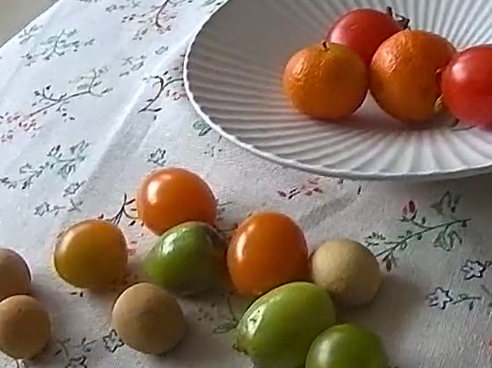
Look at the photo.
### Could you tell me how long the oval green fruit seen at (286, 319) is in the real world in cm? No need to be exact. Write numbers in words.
three centimetres

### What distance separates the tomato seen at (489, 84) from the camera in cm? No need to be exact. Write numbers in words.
twenty-five centimetres

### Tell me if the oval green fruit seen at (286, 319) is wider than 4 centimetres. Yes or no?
no

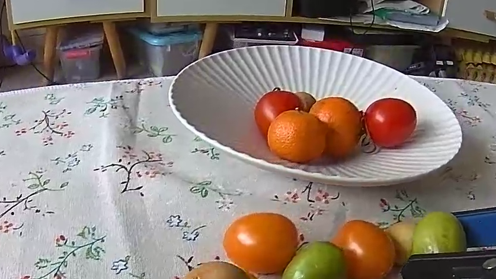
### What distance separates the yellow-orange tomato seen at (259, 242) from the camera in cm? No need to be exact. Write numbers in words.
twenty-one centimetres

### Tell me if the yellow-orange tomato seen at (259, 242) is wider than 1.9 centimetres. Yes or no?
yes

